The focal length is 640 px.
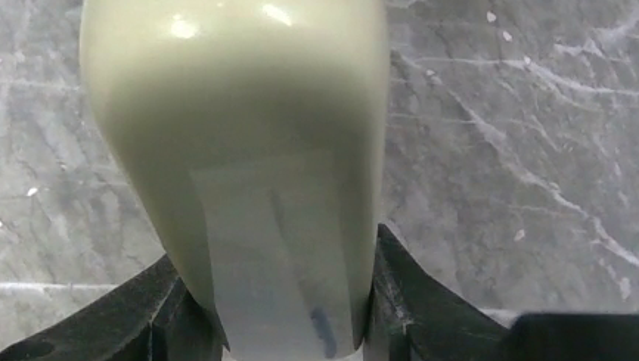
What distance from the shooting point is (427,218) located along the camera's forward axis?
0.27m

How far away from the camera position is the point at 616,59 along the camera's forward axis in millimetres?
275

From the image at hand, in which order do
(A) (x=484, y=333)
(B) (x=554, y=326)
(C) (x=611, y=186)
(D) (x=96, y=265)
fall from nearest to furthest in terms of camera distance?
(B) (x=554, y=326) → (A) (x=484, y=333) → (D) (x=96, y=265) → (C) (x=611, y=186)

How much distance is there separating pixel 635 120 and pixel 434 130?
91mm

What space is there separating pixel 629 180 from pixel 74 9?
24.3 centimetres

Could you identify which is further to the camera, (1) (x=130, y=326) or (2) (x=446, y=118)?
(2) (x=446, y=118)

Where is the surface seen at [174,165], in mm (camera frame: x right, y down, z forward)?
(-14, -1, 60)

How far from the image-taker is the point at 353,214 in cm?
7.2

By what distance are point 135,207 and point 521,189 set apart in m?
0.16

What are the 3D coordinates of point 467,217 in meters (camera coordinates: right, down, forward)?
(0.062, 0.015, 0.271)

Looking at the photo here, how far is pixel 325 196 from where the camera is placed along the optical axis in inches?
2.63

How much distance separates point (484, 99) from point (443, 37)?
1.24 inches

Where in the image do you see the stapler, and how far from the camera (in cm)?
(233, 86), 5.2 cm

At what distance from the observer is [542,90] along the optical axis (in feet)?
0.89

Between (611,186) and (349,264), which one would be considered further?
(611,186)

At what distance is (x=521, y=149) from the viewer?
272 mm

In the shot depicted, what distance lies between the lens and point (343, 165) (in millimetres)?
63

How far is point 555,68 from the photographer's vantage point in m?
0.27
